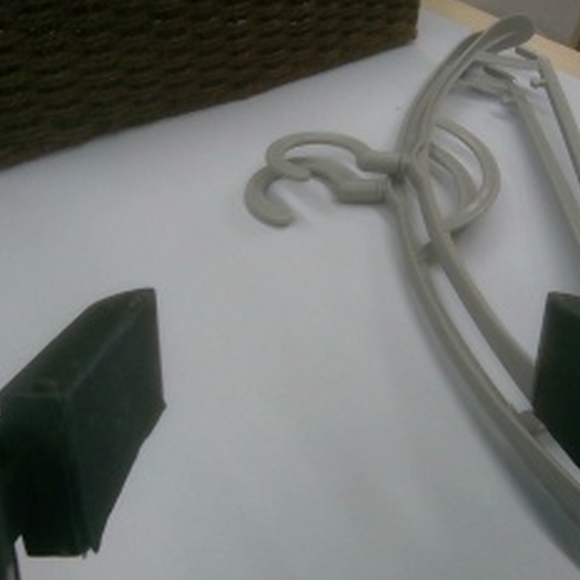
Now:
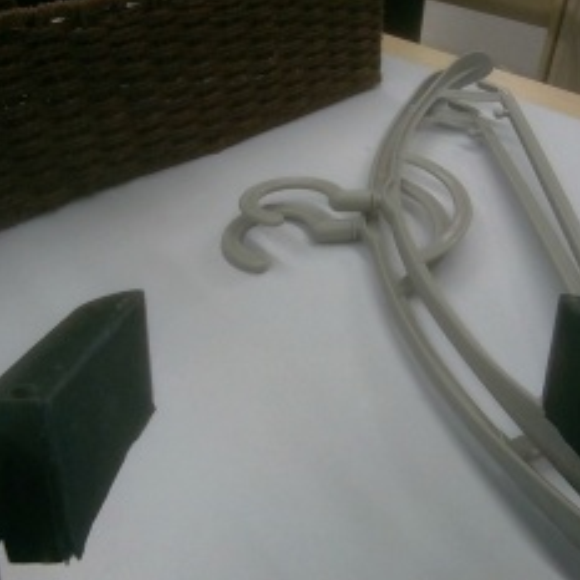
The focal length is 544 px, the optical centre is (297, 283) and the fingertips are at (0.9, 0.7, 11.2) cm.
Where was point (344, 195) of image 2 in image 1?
[372, 155]
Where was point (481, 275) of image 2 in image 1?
[504, 247]
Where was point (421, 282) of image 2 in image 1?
[444, 251]
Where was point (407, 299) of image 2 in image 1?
[427, 266]
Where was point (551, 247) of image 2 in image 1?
[575, 225]
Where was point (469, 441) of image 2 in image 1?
[478, 412]
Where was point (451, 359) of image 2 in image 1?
[468, 331]
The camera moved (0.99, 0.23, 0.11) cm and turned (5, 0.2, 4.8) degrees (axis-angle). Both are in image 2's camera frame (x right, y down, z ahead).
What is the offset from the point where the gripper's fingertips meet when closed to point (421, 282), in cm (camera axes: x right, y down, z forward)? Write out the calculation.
Same point in image 1: (444, 251)
Lens distortion: small
Corrected for the turn = (444, 251) rotated by (-5, -0.2, -4.8) degrees = (440, 286)
Disparity in x = 440 - 421 = 19 px
Pixels from centre = 440 - 297 = 143 px
Depth = (focal length · move right - pixels from centre · move ahead) / disparity = (544 · 0.99 - 143 · 0.11) / 19 = (538.56 - 15.73) / 19 = 522.83 / 19 = 27.5 cm
Right of the camera = (x - centre x) · depth / focal length = (421 - 297) · 27.5 / 544 = 6.3 cm
Down from the camera = (y - centre y) · depth / focal length = (282 - 283) · 27.5 / 544 = -0.1 cm
From the fingertips = (right, down, depth) - fingertips = (6.3, -0.1, 27.5) - (0.9, 0.7, 11.2) = (5.4, -0.8, 16.3) cm
Would closing now pinch that exact spot? no
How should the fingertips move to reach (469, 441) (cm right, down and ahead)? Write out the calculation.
Same point in image 1: (478, 412)
Lens distortion: small
Corrected for the turn = (478, 412) rotated by (-5, -0.2, -4.8) degrees = (493, 447)
Disparity in x = 493 - 469 = 24 px
Pixels from centre = 493 - 297 = 196 px
Depth = (focal length · move right - pixels from centre · move ahead) / disparity = (544 · 0.99 - 196 · 0.11) / 24 = (538.56 - 21.56) / 24 = 517 / 24 = 21.5 cm
Right of the camera = (x - centre x) · depth / focal length = (469 - 297) · 21.5 / 544 = 6.8 cm
Down from the camera = (y - centre y) · depth / focal length = (441 - 283) · 21.5 / 544 = 6.2 cm
From the fingertips = (right, down, depth) - fingertips = (6.8, 6.2, 21.5) - (0.9, 0.7, 11.2) = (5.9, 5.5, 10.3) cm
Would closing now pinch that exact spot? no
